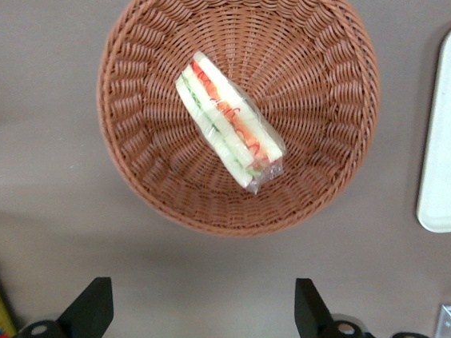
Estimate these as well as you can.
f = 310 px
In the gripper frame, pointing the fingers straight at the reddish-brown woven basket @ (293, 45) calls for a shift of 83 mm to the right and 171 mm up.
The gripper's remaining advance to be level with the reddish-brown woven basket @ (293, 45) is 202 mm.
